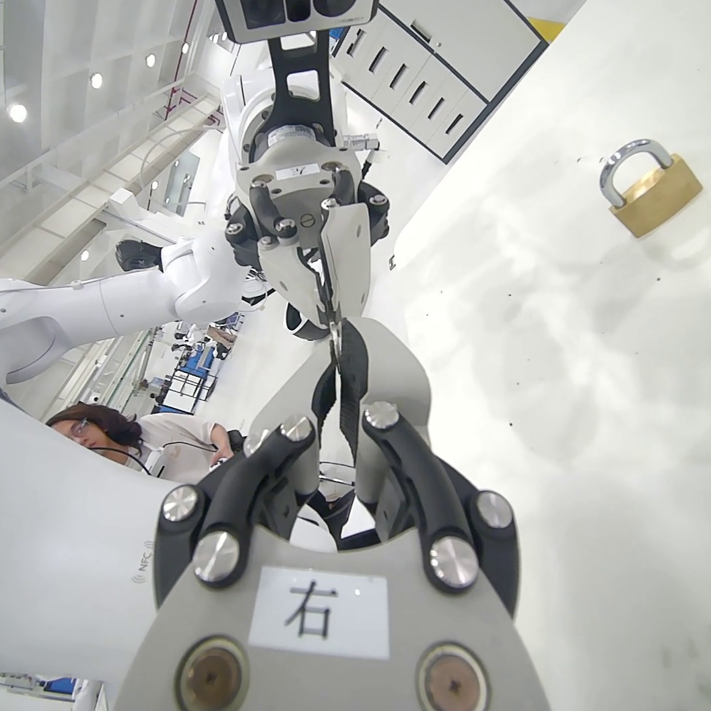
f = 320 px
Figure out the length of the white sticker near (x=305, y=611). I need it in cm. 2.2 cm
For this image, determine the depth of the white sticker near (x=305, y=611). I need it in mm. 50 mm
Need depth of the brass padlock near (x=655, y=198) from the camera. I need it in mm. 181 mm
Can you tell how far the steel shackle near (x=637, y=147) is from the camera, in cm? 16.5 cm
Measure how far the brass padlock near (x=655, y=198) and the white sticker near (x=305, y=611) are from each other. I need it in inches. 10.8 in
